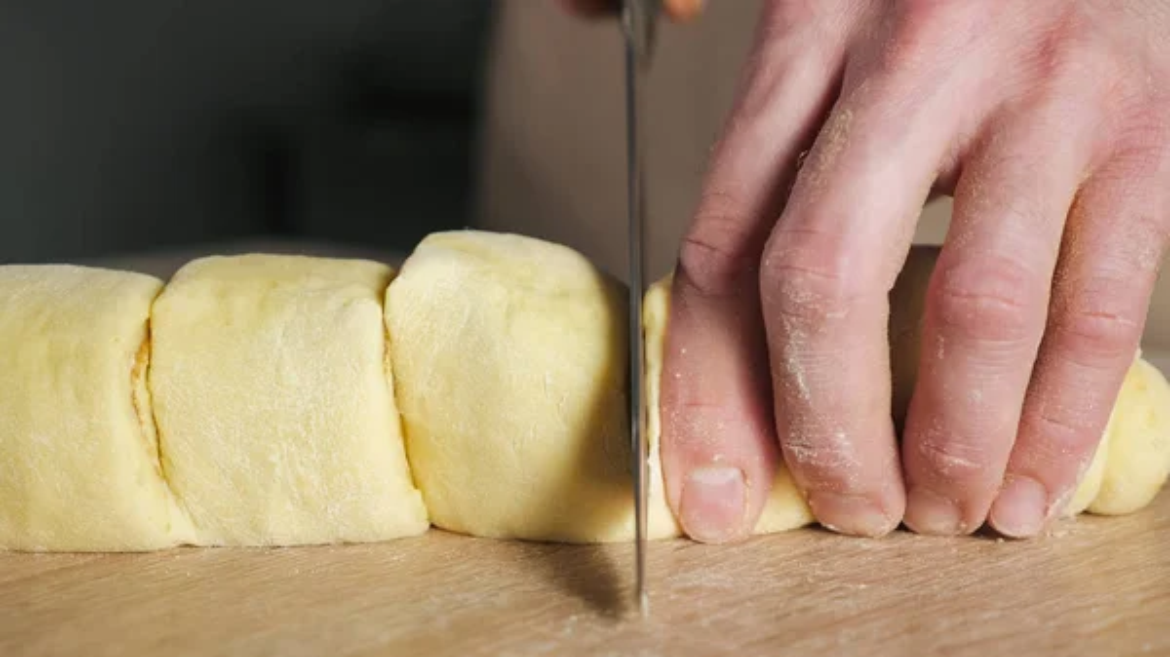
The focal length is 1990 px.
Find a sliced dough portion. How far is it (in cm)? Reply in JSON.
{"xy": [515, 388], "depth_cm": 36.9}
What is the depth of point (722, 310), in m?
0.36
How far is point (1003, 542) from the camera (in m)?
0.38
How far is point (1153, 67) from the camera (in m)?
0.36
